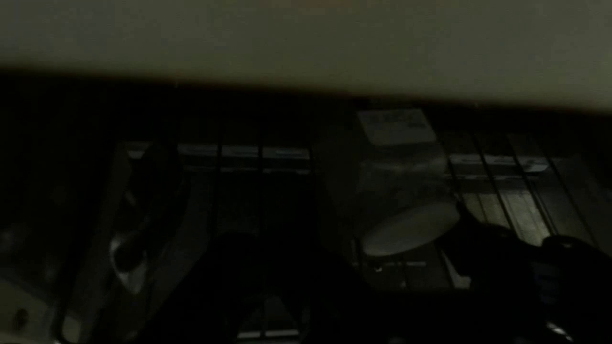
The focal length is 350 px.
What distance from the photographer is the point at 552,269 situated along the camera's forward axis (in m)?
0.113

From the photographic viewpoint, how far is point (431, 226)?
141 millimetres

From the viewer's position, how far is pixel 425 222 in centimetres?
13.9
